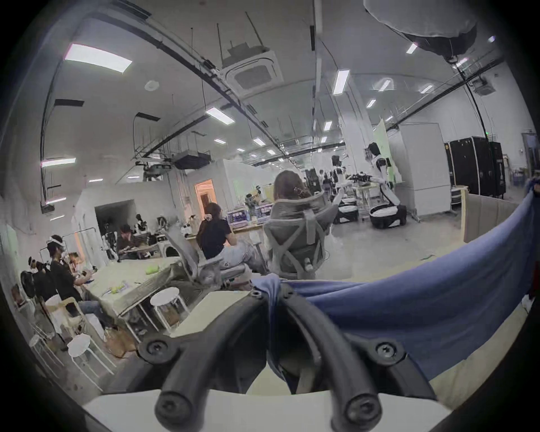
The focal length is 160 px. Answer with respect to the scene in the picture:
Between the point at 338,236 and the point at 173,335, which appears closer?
the point at 173,335

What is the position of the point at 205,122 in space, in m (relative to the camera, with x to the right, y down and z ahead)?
(-2.834, -4.091, 5.859)

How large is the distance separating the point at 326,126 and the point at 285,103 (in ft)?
6.712

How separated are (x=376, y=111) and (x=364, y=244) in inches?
269.91

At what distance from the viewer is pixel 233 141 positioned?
7167 millimetres

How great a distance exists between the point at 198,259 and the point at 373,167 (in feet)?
9.787

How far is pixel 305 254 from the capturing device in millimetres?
1105

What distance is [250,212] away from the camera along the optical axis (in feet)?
6.733

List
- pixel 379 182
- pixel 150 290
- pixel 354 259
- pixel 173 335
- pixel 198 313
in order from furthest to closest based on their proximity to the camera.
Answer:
pixel 379 182 > pixel 354 259 > pixel 150 290 > pixel 198 313 > pixel 173 335

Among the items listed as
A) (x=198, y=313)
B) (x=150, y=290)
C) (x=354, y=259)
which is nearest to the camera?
(x=198, y=313)

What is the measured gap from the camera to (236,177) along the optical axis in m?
7.070

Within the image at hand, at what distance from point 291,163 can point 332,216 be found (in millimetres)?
7284

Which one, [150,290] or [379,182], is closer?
[150,290]

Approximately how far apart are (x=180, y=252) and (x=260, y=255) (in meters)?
0.726

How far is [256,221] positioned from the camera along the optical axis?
1925mm

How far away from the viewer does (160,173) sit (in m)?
6.126

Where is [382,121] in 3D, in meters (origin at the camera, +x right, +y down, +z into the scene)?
(2.358, -2.007, 2.457)

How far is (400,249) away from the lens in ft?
5.352

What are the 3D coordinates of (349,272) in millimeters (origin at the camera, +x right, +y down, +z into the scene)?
(901, 637, 1625)

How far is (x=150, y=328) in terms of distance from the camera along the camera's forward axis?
1133 mm

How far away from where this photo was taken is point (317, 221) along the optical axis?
0.931m

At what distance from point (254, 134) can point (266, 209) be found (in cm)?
619.6
